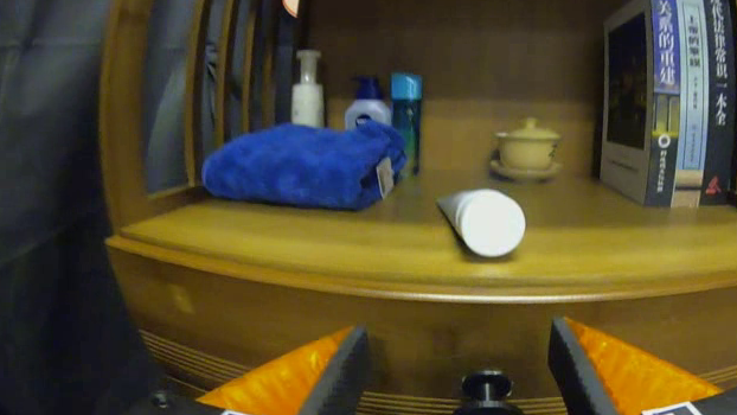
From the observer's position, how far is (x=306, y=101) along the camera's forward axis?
502mm

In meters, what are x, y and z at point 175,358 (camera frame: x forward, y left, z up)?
(0.255, 0.158, -0.134)

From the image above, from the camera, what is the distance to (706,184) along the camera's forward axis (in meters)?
0.271

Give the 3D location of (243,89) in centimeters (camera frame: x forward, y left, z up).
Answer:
(41.6, 15.1, 14.9)

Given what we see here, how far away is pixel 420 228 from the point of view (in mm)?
284

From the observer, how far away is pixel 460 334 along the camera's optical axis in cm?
18.9

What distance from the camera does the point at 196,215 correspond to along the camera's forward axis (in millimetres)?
319

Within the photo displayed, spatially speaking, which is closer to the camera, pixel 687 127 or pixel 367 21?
pixel 687 127

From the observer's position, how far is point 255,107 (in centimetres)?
44.9

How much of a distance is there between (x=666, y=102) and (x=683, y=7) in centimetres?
11.9

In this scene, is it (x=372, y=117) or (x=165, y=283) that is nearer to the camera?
(x=165, y=283)

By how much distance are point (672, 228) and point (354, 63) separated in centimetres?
46.2

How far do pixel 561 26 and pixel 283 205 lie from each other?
445 millimetres

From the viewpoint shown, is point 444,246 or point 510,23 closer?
point 444,246

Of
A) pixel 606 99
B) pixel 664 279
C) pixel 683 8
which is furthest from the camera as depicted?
pixel 606 99

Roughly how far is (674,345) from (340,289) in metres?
0.201

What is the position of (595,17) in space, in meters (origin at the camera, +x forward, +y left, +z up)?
(0.411, -0.304, 0.307)

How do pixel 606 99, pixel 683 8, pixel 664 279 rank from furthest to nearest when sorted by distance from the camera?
pixel 606 99, pixel 683 8, pixel 664 279

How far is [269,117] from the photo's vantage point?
47.3 centimetres

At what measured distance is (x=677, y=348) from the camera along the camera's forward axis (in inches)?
6.52

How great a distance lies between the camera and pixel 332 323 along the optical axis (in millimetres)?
206

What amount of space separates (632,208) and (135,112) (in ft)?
1.442

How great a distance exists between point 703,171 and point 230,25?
515 mm
